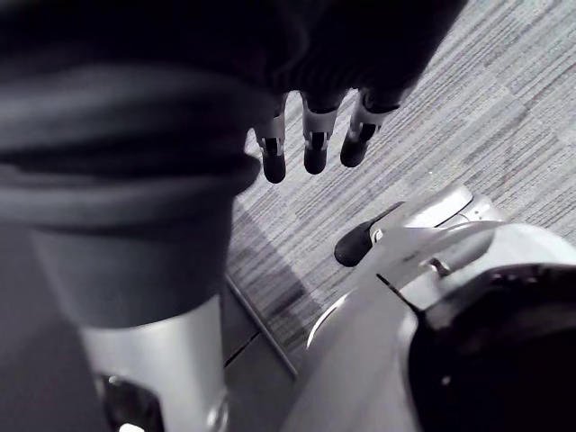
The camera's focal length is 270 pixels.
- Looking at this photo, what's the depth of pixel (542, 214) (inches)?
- ~19.9 in.
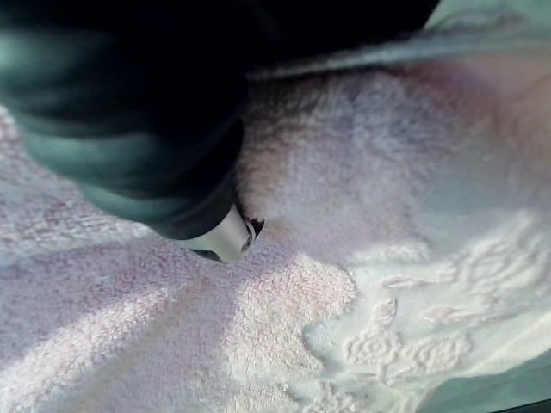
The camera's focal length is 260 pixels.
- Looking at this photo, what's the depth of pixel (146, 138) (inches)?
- ~2.1 in.
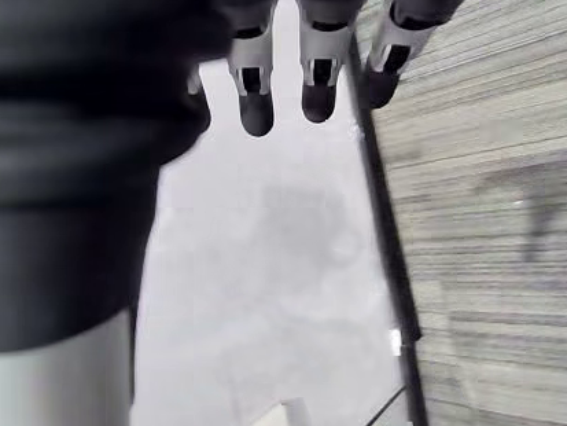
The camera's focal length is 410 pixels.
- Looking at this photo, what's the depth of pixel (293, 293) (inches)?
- ~21.0 in.
